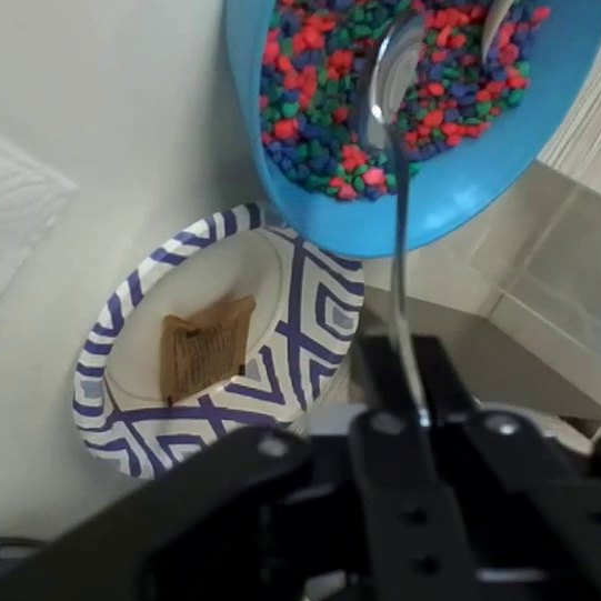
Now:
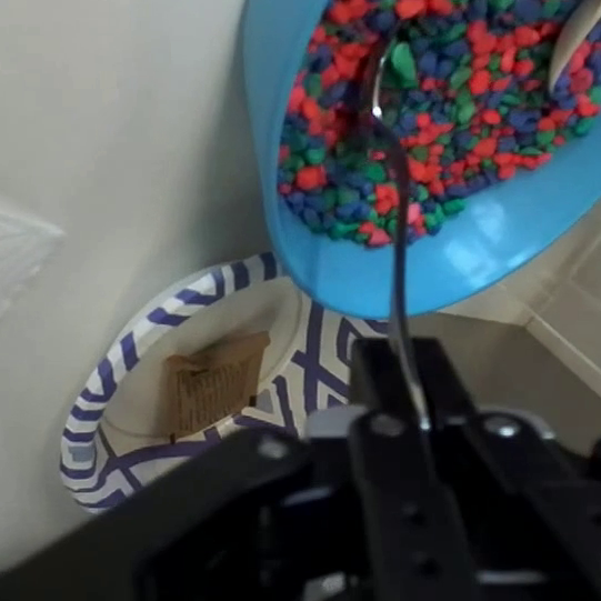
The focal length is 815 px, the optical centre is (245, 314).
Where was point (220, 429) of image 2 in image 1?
[213, 396]
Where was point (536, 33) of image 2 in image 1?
[466, 16]
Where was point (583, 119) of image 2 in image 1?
[514, 91]
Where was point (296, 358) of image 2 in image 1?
[279, 327]
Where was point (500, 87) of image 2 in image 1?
[439, 58]
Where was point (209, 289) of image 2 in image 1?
[203, 231]
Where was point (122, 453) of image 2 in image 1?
[126, 409]
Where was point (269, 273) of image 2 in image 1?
[254, 221]
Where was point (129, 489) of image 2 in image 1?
[132, 441]
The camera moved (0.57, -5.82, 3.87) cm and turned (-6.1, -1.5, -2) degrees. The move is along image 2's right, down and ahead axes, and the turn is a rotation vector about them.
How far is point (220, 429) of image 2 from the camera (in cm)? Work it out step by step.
Match in image 1: (213, 396)
Lens distortion: small
With the camera's turn undone = (213, 396) rotated by (6.1, 1.5, 2) degrees = (233, 308)
Parallax in y = 308 - 429 = -121 px
Pixels from centre = 308 - 314 = -6 px
Depth = (focal length · move down - pixels from centre · move ahead) / parallax = (815 · (-5.82) - (-6) · 3.87) / (-121) = (-4743.3 - (-23.22)) / (-121) = -4720.08 / (-121) = 39.0 cm
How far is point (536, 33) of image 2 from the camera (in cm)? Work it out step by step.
Match in image 1: (466, 16)
Lens distortion: small
With the camera's turn undone = (466, 16) rotated by (6.1, 1.5, 2) degrees = (512, -81)
Parallax in y = -81 - 33 = -114 px
Pixels from centre = -81 - 314 = -395 px
Depth = (focal length · move down - pixels from centre · move ahead) / parallax = (815 · (-5.82) - (-395) · 3.87) / (-114) = (-4743.3 - (-1528.65)) / (-114) = -3214.65 / (-114) = 28.2 cm
